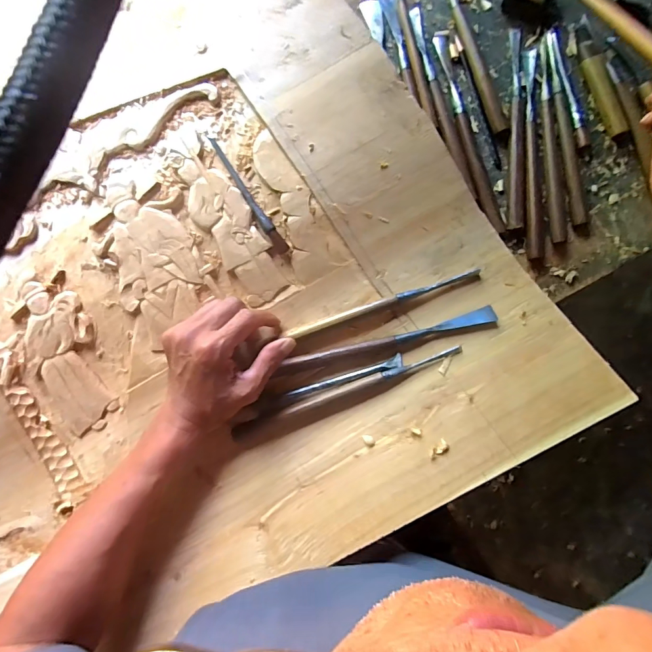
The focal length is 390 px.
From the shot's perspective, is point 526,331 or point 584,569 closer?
point 526,331

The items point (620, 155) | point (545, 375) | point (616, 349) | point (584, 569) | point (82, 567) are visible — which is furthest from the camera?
point (616, 349)

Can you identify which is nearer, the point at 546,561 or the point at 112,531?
the point at 112,531

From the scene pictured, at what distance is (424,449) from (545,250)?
0.27m

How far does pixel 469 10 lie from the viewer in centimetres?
48.1

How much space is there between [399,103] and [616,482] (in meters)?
0.95

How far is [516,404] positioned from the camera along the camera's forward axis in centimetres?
39.2

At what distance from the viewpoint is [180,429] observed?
38.2cm

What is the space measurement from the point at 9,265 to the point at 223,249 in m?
0.23

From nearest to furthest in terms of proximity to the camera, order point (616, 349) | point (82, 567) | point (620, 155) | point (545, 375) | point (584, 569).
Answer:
point (82, 567) → point (545, 375) → point (620, 155) → point (584, 569) → point (616, 349)

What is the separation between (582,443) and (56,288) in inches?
41.22

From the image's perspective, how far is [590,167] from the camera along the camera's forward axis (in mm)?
465

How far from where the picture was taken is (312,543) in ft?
1.29

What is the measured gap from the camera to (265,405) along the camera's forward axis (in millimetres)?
419

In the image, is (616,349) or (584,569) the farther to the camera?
(616,349)

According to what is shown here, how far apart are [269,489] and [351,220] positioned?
29.8cm

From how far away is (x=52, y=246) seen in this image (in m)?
0.43

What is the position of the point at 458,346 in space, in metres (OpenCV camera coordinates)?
(0.141, 0.021, 0.416)

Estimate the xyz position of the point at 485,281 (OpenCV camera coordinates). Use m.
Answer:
(0.172, -0.048, 0.423)

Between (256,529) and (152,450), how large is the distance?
134mm

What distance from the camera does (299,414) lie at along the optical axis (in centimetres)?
41.9

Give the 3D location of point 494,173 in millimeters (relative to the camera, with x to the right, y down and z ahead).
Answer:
(201, -183, 470)

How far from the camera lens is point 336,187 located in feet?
1.36
